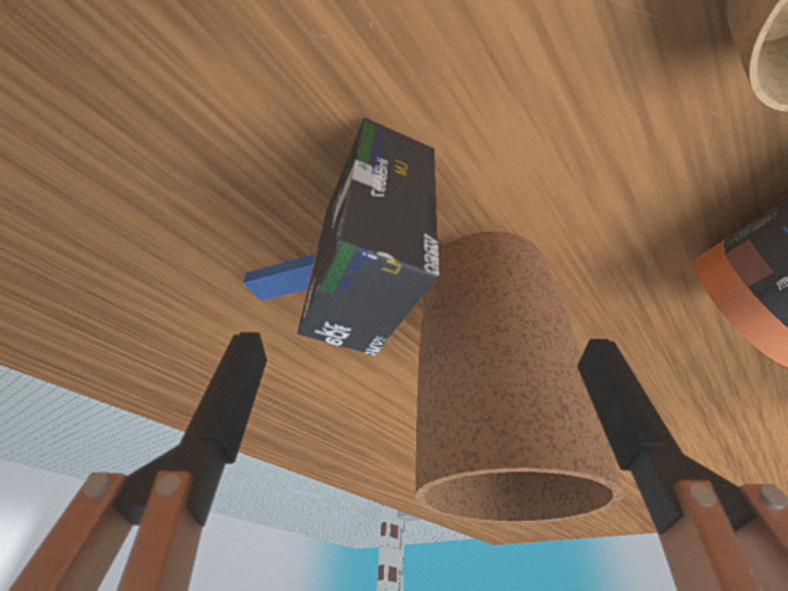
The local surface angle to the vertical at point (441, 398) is 1 deg.
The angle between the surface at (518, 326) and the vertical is 2 deg.
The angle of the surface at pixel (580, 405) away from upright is 1 deg.
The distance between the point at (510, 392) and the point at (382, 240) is 3.1in.
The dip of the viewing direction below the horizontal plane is 40 deg.
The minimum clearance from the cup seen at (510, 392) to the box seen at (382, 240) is 1.1in.
